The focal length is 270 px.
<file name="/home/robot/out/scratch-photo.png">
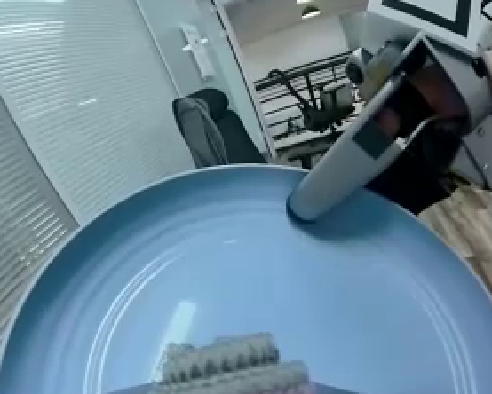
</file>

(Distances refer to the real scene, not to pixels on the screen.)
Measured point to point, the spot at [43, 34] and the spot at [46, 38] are 19 millimeters apart.
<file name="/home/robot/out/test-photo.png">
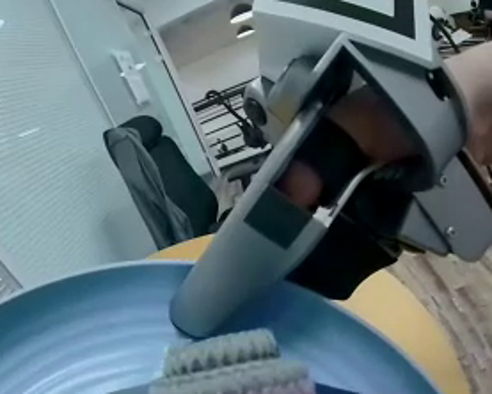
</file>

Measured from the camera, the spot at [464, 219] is 122 millimeters away.
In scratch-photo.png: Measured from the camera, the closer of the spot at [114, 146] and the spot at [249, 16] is the spot at [114, 146].
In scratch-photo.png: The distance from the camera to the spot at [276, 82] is 3142 millimeters.
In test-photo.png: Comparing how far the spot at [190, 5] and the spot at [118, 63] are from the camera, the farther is the spot at [190, 5].
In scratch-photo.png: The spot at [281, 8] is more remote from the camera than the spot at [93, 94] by 3273 millimeters.
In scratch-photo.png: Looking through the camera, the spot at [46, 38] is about 813 millimeters away.
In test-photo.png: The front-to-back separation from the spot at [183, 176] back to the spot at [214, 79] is 3232 millimeters.
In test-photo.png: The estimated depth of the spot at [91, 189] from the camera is 1180 millimeters.
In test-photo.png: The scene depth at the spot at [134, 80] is 2048 millimeters.
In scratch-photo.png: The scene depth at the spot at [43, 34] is 798 millimeters.
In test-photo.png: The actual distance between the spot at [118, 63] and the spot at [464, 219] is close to 2304 millimeters.
